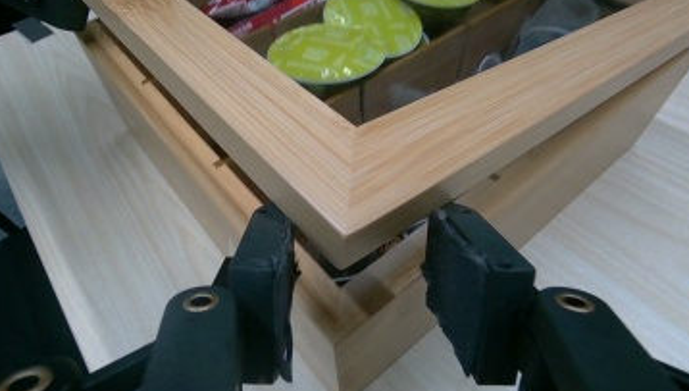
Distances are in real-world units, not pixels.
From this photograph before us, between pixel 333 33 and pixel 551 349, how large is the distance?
0.171 m

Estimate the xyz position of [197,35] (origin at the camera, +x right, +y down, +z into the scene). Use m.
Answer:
(-0.048, -0.052, 0.133)

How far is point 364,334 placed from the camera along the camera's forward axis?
4.09 inches

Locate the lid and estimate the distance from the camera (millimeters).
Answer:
[362, 234], 80 millimeters

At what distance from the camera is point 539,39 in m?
0.209

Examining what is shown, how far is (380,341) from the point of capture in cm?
12.7

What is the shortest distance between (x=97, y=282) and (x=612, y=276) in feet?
0.838

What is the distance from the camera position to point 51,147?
0.273m

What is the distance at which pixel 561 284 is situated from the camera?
0.663 ft

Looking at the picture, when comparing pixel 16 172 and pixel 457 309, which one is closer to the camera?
pixel 457 309

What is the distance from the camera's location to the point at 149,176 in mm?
253

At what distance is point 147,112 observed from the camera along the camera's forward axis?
177 mm

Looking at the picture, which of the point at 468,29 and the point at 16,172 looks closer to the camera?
the point at 468,29

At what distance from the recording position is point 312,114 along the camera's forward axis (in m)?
0.099

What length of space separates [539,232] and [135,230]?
8.57 inches

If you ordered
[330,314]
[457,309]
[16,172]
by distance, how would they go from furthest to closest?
[16,172], [330,314], [457,309]

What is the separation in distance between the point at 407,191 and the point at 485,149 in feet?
0.076

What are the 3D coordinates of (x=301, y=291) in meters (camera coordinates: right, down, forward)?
(-0.010, 0.023, 0.099)
